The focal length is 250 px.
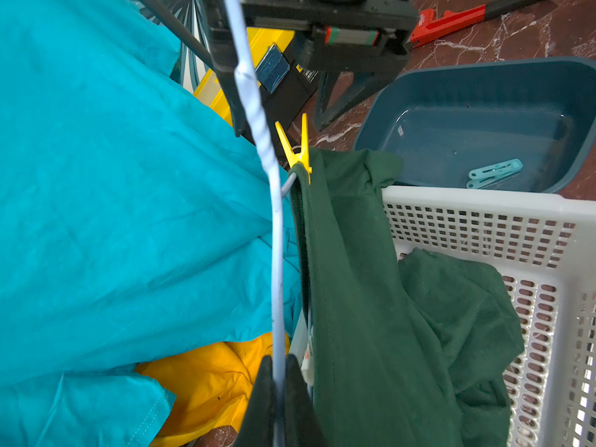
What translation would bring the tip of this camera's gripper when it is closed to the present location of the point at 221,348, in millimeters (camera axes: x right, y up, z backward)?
(-125, -151, -325)

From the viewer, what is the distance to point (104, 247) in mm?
240

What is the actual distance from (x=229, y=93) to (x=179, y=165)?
240 mm

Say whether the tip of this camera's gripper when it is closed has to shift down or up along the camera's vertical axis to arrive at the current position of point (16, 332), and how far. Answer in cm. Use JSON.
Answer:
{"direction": "down", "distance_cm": 3.2}

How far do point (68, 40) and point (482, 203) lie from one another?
1.449 feet

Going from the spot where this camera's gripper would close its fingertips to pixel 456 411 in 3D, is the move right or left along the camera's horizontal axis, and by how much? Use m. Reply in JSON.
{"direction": "right", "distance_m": 0.158}

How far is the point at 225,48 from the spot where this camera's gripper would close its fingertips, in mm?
140

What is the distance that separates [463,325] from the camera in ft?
0.917

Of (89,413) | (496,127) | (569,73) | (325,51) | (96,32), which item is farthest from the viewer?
(496,127)

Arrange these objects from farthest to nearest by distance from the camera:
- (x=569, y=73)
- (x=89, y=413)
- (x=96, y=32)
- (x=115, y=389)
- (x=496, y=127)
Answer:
1. (x=496, y=127)
2. (x=569, y=73)
3. (x=96, y=32)
4. (x=115, y=389)
5. (x=89, y=413)

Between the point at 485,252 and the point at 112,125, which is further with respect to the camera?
the point at 485,252

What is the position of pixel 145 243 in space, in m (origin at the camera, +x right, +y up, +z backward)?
(-0.174, -0.021, -0.272)

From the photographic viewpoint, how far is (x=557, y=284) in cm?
27.9

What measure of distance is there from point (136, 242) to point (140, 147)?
11.1cm

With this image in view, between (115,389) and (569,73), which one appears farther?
(569,73)

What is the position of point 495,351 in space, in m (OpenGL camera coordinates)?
(0.194, -0.118, -0.265)

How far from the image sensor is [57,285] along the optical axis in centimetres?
20.7

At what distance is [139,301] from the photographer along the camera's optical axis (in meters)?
0.265

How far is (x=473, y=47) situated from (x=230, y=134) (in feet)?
1.337

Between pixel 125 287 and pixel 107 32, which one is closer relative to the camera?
pixel 125 287

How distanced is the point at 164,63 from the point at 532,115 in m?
0.492

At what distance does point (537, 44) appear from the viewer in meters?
0.371

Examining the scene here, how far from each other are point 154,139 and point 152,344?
9.28 inches

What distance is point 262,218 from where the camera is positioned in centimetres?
43.3

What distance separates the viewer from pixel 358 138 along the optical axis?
1.335 feet

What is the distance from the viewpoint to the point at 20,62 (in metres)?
0.211

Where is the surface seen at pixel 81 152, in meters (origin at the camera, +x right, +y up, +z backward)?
(-0.221, 0.068, -0.238)
